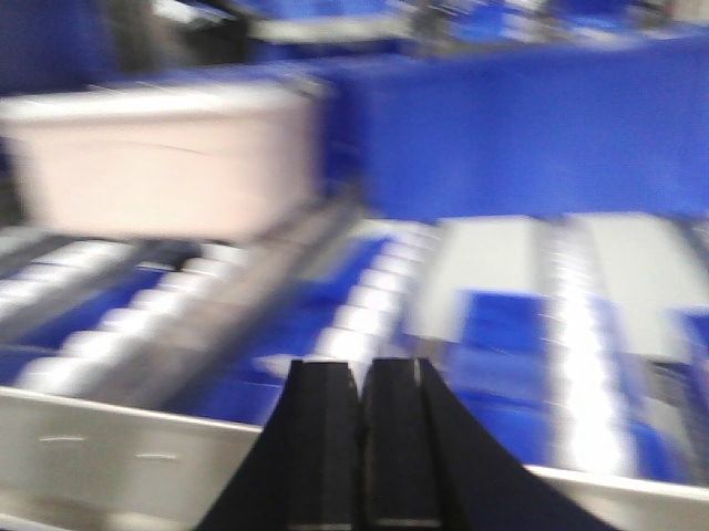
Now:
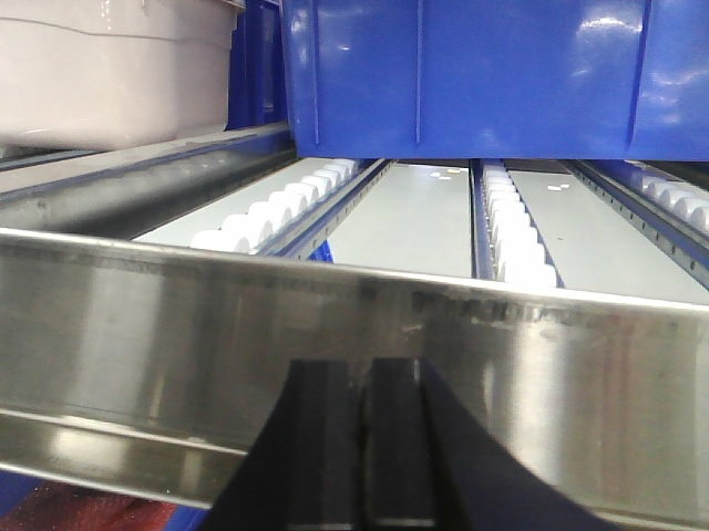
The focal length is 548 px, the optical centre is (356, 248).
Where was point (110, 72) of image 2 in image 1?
[222, 179]
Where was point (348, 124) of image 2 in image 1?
[425, 194]
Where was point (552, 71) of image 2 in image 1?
[616, 139]
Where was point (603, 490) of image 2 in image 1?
out of view
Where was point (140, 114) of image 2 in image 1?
[248, 211]
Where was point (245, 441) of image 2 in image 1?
out of view
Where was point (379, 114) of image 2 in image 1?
[453, 184]
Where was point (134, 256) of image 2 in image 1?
hidden
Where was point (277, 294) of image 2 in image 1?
hidden
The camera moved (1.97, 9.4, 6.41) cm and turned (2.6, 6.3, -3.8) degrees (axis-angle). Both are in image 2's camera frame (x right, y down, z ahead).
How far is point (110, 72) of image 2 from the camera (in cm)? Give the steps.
Match in image 1: (222, 179)
Lens distortion: small
Without the rotation = (222, 179) rotated by (-2.6, -6.3, 3.8) degrees = (161, 191)
Disparity in y = 191 - 72 = 119 px
Pixels from centre = 191 - 248 = -57 px
Depth = (focal length × move down - pixels from centre × move ahead) / disparity = (548 × 9.4 - (-57) × 6.41) / 119 = (5151.2 - (-365.37)) / 119 = 5516.57 / 119 = 46.4 cm
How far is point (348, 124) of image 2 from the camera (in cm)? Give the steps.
Match in image 1: (425, 194)
Lens distortion: small
Without the rotation = (425, 194) rotated by (-2.6, -6.3, 3.8) degrees = (367, 222)
Disparity in y = 222 - 124 = 98 px
Pixels from centre = 222 - 248 = -26 px
Depth = (focal length × move down - pixels from centre × move ahead) / disparity = (548 × 9.4 - (-26) × 6.41) / 98 = (5151.2 - (-166.66)) / 98 = 5317.86 / 98 = 54.3 cm
